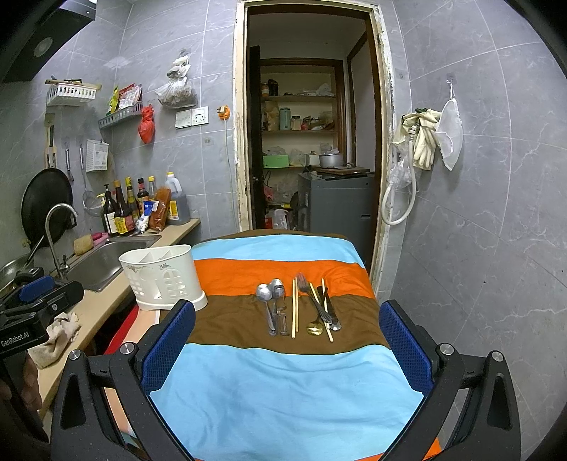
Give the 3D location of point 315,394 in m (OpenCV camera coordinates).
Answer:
(0.041, 0.210, 0.237)

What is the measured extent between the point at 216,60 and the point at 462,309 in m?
1.469

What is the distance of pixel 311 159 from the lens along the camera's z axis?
206.7cm

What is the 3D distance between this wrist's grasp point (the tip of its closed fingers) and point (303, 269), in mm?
438

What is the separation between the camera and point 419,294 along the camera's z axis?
2.873ft

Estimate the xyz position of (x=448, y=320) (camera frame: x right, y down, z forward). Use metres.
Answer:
(0.639, 0.320, 0.634)

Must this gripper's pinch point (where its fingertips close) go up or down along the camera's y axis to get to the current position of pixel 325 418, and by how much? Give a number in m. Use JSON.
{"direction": "down", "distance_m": 0.187}

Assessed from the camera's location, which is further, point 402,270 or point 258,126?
point 258,126

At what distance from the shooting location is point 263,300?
44.6 cm

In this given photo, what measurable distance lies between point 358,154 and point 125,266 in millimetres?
1942

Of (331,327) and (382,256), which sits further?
(382,256)

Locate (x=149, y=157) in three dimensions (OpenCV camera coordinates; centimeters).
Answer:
(-69.7, -41.9, 90.6)

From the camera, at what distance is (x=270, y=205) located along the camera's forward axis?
214.4cm

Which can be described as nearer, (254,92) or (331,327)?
(331,327)

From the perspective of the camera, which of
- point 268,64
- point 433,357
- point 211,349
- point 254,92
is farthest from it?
point 268,64

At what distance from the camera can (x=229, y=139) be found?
89.8 centimetres

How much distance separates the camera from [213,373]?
0.265 m

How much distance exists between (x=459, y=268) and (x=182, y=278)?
0.861m

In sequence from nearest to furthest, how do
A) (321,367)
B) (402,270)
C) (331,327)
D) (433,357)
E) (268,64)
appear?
(433,357), (321,367), (331,327), (402,270), (268,64)

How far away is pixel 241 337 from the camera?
0.341 metres

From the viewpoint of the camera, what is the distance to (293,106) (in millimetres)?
2012

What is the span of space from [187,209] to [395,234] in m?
1.064

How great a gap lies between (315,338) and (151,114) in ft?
3.743

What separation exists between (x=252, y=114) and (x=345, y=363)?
1806 millimetres

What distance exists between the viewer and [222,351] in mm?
308

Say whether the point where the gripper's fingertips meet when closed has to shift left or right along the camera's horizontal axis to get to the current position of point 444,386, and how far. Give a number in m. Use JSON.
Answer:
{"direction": "right", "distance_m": 0.049}

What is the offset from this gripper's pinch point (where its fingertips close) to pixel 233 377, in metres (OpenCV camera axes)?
(-0.076, 0.163, 0.134)
